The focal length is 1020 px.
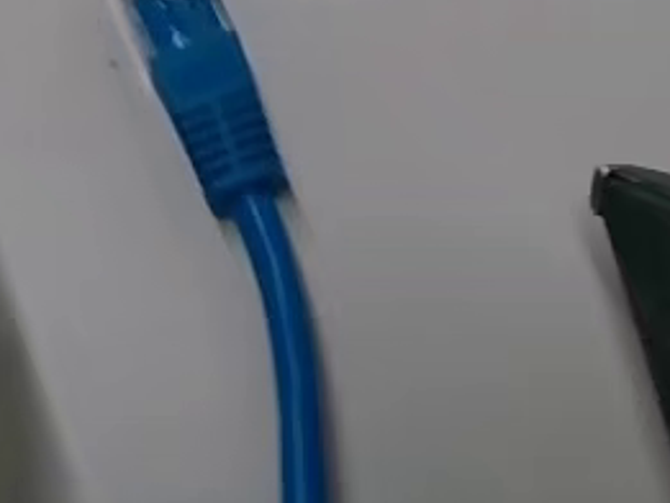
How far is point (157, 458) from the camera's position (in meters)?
0.108

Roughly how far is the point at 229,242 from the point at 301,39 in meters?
0.027

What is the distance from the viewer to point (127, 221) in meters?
0.115

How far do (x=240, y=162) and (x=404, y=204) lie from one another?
1.9 cm

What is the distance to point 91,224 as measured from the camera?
0.115m

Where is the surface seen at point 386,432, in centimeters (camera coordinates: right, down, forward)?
(0.5, 1.8, 10.9)

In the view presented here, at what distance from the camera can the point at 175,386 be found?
4.34 inches

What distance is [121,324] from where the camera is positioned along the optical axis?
0.367 ft

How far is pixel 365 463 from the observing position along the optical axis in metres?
0.108

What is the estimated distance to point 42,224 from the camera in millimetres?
115

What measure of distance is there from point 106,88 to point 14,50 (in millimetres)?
13

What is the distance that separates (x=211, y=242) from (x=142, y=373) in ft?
0.054

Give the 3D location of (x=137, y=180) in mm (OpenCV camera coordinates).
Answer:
(-23, -8, 117)

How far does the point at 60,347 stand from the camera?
0.111 m

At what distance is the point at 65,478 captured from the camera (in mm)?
106

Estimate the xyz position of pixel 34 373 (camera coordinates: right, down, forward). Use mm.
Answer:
(-33, 13, 110)
